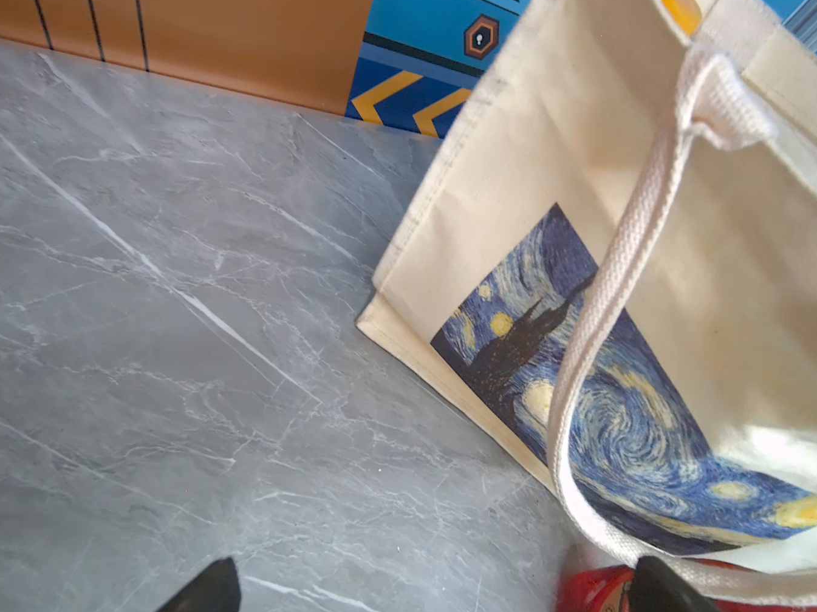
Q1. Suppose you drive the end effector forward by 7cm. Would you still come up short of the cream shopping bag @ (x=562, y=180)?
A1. Yes

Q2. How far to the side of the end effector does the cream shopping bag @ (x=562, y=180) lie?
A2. Right by 58mm

